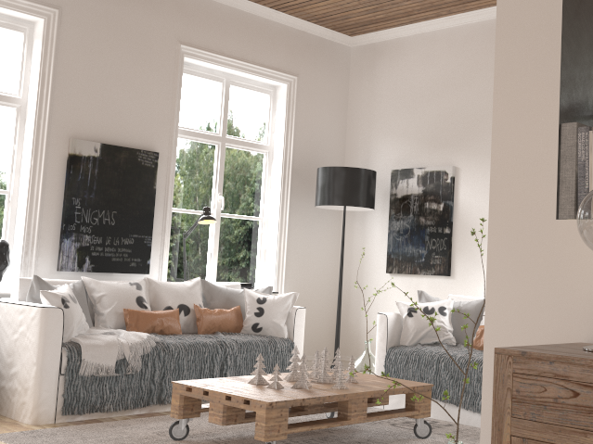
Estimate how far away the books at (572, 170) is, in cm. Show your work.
Edge pixels: (576, 122), (572, 219)
Actual span ≈ 28.1 cm
Apparent span = √((576 − 572)² + (219 − 122)²) = 97 px
Focal length ≈ 820 px
Distance from the camera = focal length × actual span ÷ apparent span = 820 × 28.1 ÷ 97 = 237.5 cm
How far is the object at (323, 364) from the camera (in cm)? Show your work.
Edge pixels: (323, 348), (323, 383)
Actual span ≈ 18.9 cm
Apparent span = 383 − 348 = 35 px
Distance from the camera = focal length × actual span ÷ apparent span = 820 × 18.9 ÷ 35 = 442.8 cm
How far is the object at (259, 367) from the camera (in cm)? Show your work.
Edge pixels: (260, 352), (249, 384)
Actual span ≈ 17.3 cm
Apparent span = √((260 − 249)² + (384 − 352)²) = 34 px
Distance from the camera = focal length × actual span ÷ apparent span = 820 × 17.3 ÷ 34 = 417.2 cm
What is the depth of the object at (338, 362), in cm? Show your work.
Edge pixels: (337, 349), (343, 378)
Actual span ≈ 16.9 cm
Apparent span = √((343 − 337)² + (378 − 349)²) = 30 px
Distance from the camera = focal length × actual span ÷ apparent span = 820 × 16.9 ÷ 30 = 461.9 cm
